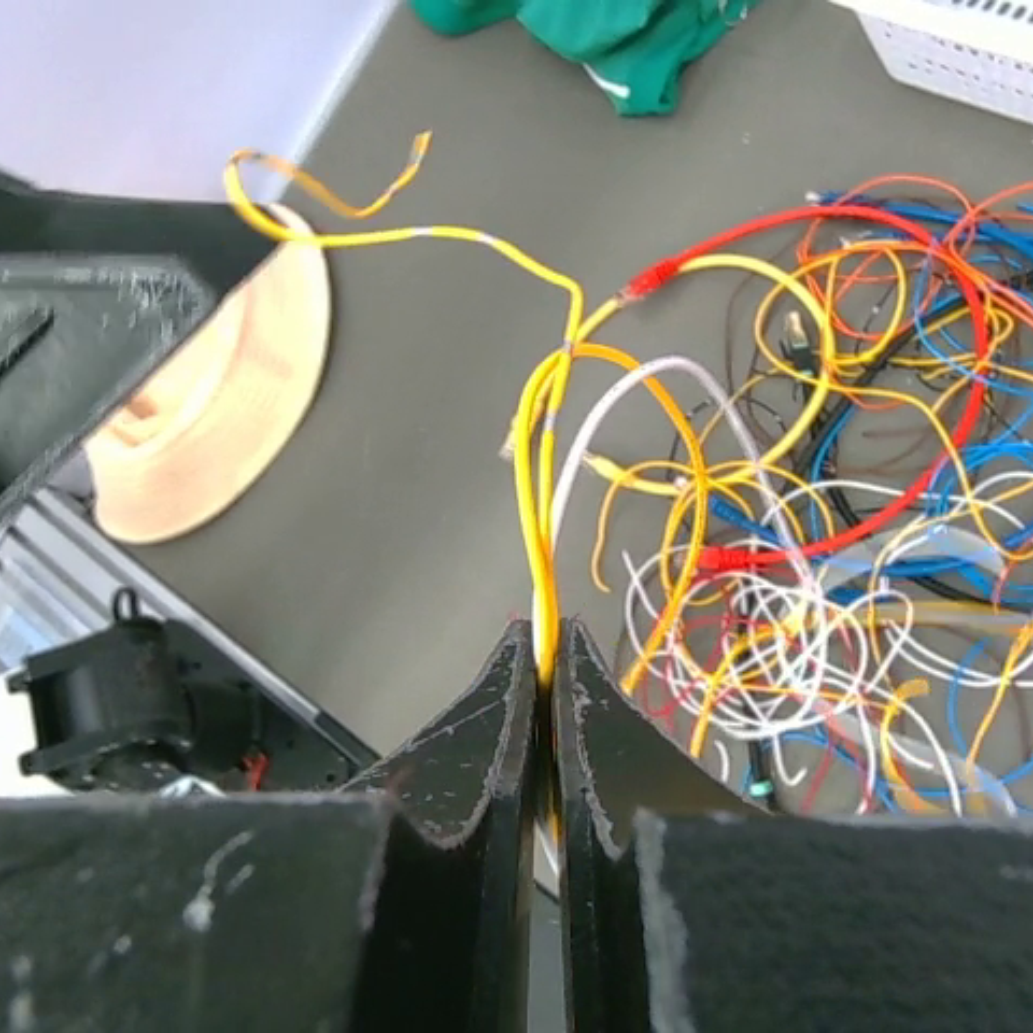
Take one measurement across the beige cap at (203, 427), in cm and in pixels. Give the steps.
Actual size ≈ 25.2 cm
Opposite edges: (104, 530), (330, 297)
Size in the image = √((330 - 104)² + (530 - 297)²) = 325 px
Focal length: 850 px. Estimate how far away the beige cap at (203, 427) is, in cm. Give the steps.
Distance = focal length · actual size / size in the image = 850 · 25.2 / 325 = 65.9 cm
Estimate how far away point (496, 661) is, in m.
0.120
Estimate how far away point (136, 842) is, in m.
0.032
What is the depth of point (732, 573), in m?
0.466
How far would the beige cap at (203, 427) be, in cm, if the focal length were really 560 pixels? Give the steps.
Distance = focal length · actual size / size in the image = 560 · 25.2 / 325 = 43.4 cm
